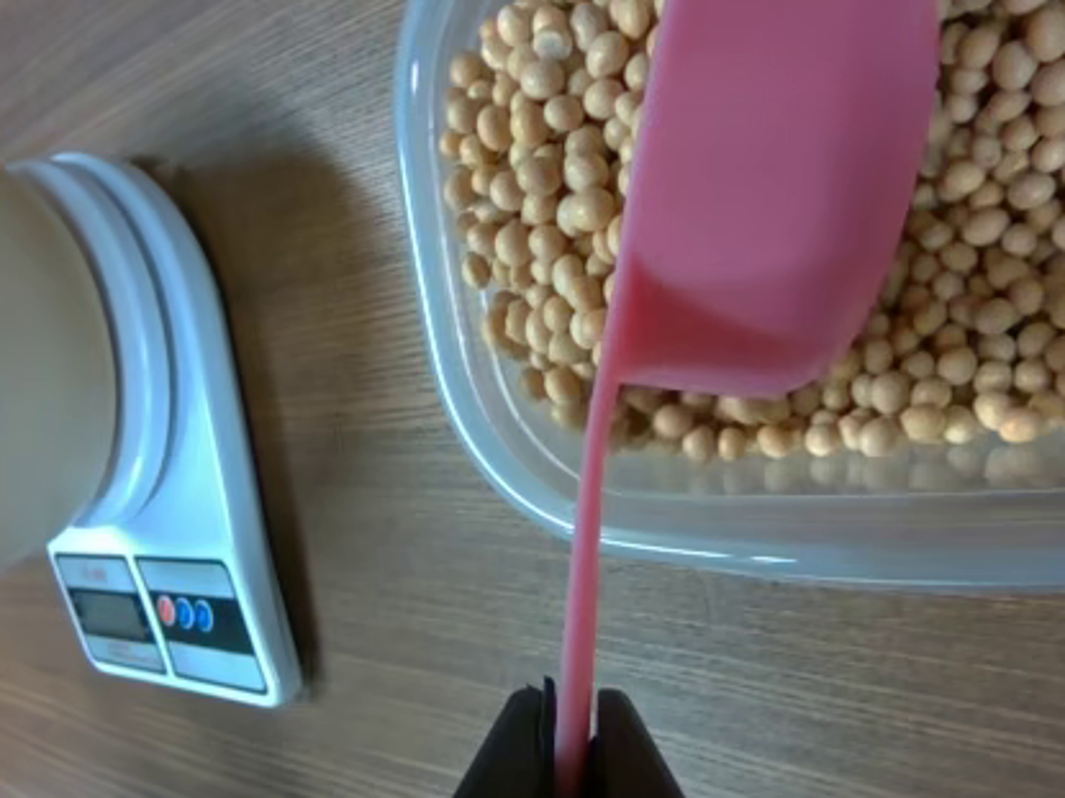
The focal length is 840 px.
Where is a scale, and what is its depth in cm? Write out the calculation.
Location: (160, 563)
Edge pixels: (75, 154), (191, 691)
Apparent span = sqrt((191 - 75)^2 + (691 - 154)^2) = 549 px
True span: about 21.5 cm
Distance from the camera = focal length * true span / apparent span = 840 * 21.5 / 549 = 32.9 cm
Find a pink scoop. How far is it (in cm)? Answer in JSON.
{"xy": [789, 109], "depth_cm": 10.4}
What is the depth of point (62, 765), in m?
0.47
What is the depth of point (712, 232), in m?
0.11
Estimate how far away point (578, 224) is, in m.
0.14
